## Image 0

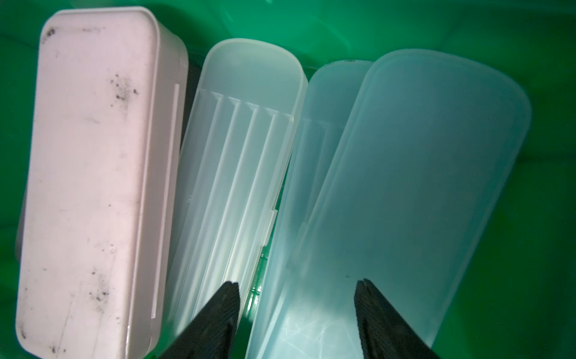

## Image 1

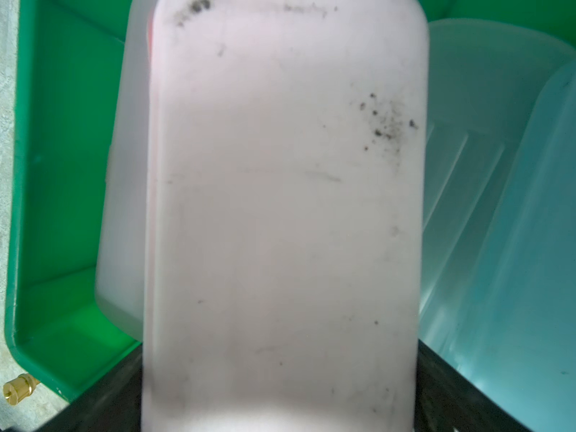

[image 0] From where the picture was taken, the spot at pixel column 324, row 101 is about 121 millimeters away.
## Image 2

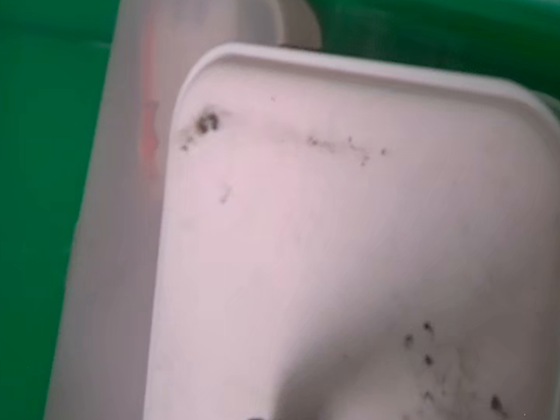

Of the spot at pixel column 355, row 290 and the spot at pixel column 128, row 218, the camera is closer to the spot at pixel column 355, row 290.
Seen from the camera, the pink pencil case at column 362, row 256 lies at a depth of 92 millimeters.
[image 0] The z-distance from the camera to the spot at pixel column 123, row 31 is 112 millimeters.
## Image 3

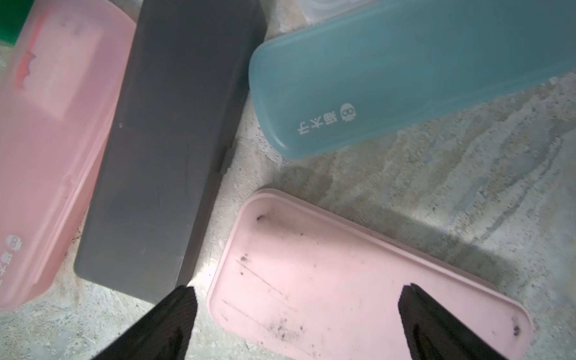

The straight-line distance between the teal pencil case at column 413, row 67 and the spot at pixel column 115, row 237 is 222 millimeters.
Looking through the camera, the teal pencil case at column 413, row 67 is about 139 millimeters away.
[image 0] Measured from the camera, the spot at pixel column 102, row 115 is 114 millimeters away.
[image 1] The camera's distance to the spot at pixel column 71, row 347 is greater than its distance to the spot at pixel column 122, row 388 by 88 millimeters.
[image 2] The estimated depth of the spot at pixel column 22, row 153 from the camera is 205 millimeters.
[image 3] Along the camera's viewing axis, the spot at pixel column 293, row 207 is 137 millimeters out.
